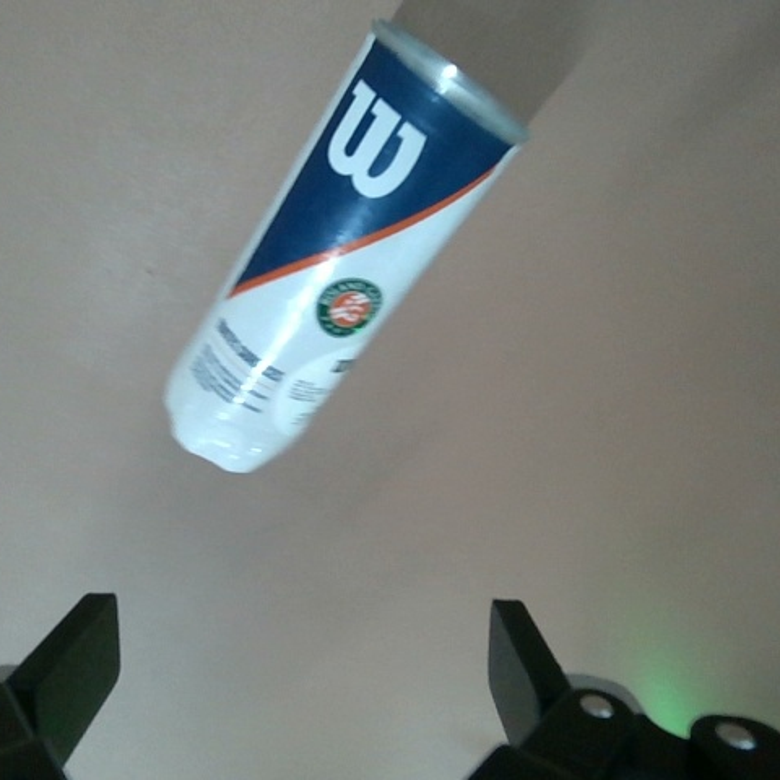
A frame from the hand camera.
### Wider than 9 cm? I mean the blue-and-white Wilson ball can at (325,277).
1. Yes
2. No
2

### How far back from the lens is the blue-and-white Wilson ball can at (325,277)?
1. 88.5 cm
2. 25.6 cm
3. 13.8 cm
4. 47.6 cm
2

